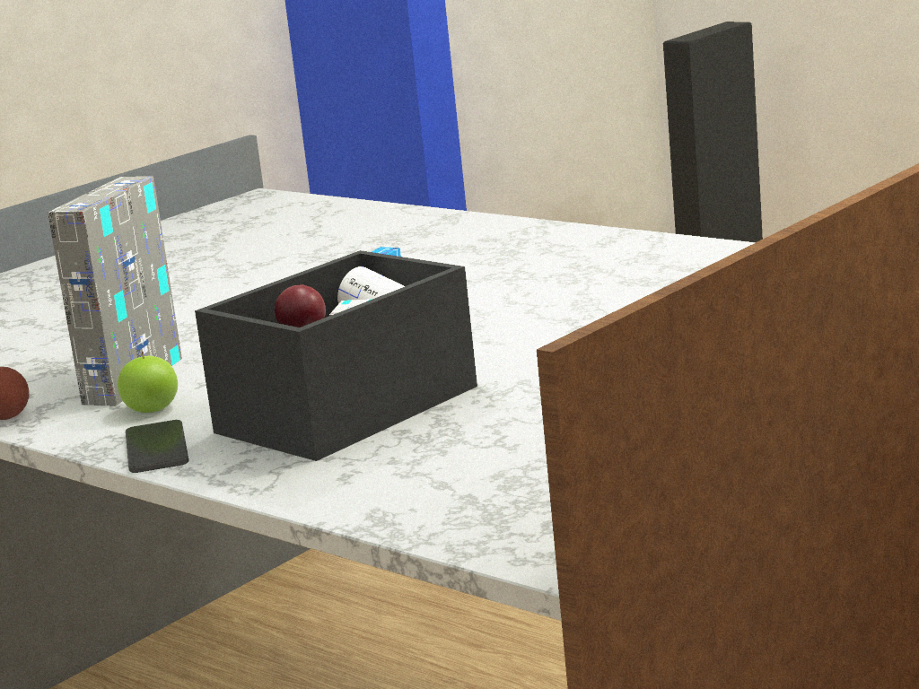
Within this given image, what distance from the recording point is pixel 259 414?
2306 millimetres

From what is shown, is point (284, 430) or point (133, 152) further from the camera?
point (133, 152)

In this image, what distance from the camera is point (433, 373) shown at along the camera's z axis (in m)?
2.390

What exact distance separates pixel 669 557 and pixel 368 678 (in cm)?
160.3

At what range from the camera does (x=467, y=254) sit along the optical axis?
310.5 cm

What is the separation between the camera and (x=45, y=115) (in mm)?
4813

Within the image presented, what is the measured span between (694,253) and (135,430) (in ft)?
3.362

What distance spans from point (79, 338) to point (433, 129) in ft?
8.263

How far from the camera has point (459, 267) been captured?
240.1 centimetres

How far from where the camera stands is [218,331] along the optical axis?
91.06 inches

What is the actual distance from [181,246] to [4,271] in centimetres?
32.3

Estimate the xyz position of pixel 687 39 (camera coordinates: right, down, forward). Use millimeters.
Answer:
(559, -745, 4433)

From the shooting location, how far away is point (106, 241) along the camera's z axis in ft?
8.208

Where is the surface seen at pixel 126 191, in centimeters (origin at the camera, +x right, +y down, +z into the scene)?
(-46.8, -21.5, 255.1)

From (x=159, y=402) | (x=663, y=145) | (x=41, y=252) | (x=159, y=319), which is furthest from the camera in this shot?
(x=663, y=145)

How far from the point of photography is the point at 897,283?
2238 mm

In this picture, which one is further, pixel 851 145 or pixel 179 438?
pixel 851 145
